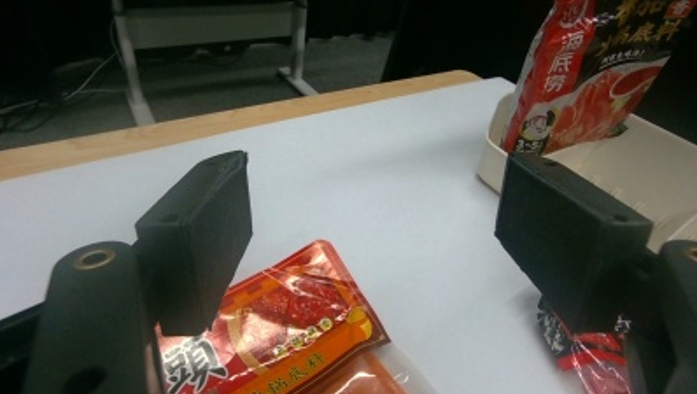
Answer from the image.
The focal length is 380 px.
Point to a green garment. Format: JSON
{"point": null}
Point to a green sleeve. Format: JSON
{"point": null}
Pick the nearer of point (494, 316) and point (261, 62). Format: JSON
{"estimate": "point (494, 316)"}
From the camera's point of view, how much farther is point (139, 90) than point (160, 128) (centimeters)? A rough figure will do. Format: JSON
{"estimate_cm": 114}
